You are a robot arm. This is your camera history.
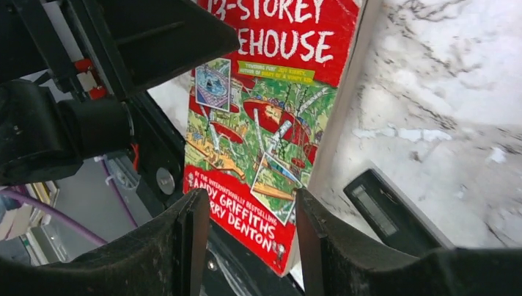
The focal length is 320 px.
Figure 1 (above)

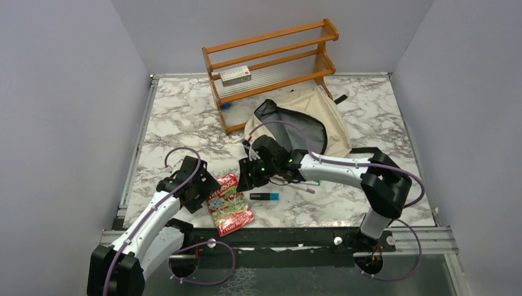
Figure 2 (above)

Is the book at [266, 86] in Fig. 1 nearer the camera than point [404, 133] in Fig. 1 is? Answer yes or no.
no
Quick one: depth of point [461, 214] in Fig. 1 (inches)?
6.7 inches
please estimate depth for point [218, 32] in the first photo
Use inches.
7.3 inches
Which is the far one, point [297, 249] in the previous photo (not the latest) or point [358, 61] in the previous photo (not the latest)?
point [297, 249] in the previous photo (not the latest)
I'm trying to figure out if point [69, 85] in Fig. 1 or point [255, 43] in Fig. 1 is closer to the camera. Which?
point [69, 85] in Fig. 1
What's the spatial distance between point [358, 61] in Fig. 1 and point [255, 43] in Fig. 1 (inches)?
2.6 inches
